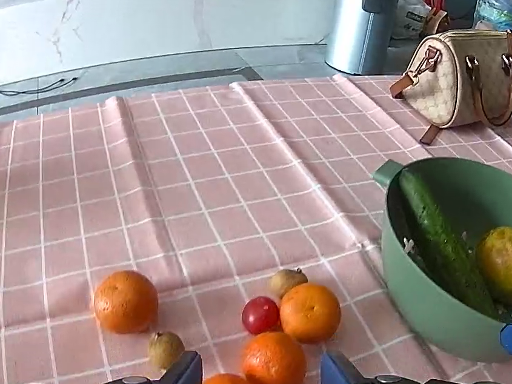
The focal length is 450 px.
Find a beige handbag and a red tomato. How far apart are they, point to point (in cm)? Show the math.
Beige handbag: pixel (468, 76), depth: about 53.2 cm
Red tomato: pixel (259, 317), depth: about 31.3 cm
Difference across the image: about 40.0 cm
Depth difference = 53.2 - 31.3 = 21.9 cm
Distance = sqrt(difference across the image^2 + depth difference^2) = sqrt(40.0^2 + 21.9^2) = 45.6 cm
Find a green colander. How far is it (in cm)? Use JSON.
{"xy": [478, 197], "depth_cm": 39.2}
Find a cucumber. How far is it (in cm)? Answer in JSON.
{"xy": [451, 268], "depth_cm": 32.4}
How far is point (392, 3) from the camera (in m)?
1.445
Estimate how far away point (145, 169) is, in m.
0.448
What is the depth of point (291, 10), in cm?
168.4
